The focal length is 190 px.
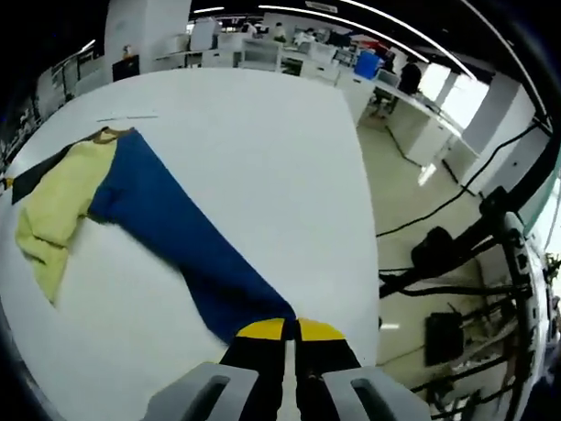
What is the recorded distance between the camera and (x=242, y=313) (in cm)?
13.5

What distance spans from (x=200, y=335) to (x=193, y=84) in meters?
0.674

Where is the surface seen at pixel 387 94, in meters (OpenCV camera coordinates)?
(2.141, -2.465, 3.035)

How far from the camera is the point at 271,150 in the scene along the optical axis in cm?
30.0

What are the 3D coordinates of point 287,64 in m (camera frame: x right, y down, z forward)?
(0.064, -1.734, 1.822)

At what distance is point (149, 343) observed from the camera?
105 millimetres

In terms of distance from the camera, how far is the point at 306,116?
414 millimetres

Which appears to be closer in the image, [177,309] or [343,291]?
[177,309]

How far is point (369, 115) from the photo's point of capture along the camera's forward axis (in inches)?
116.12

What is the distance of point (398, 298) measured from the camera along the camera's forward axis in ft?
3.283

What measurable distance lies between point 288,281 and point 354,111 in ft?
7.531

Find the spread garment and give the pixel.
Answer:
(166, 222)

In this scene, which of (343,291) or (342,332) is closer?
(342,332)

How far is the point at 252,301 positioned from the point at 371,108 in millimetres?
4233

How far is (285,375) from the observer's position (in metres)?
0.109

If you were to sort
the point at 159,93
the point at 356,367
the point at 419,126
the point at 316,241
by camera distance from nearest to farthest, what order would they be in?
the point at 356,367, the point at 316,241, the point at 159,93, the point at 419,126

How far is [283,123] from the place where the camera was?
0.369 m

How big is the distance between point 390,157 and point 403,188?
1.826 ft
